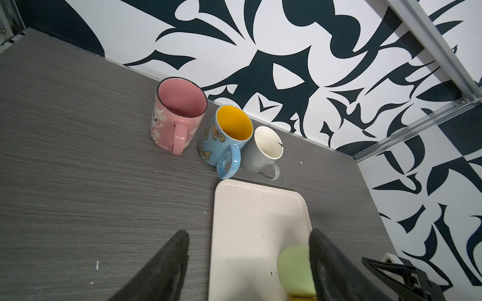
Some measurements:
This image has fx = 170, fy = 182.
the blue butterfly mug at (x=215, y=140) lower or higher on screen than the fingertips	Higher.
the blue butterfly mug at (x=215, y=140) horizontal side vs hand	Left.
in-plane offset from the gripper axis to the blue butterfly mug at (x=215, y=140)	2.4 in to the left / 2.1 in down.
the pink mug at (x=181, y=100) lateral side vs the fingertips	Left.
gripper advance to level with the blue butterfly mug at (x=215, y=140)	9.3 in.
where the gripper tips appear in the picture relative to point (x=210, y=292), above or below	Above.
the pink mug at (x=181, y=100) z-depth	13.3 in.
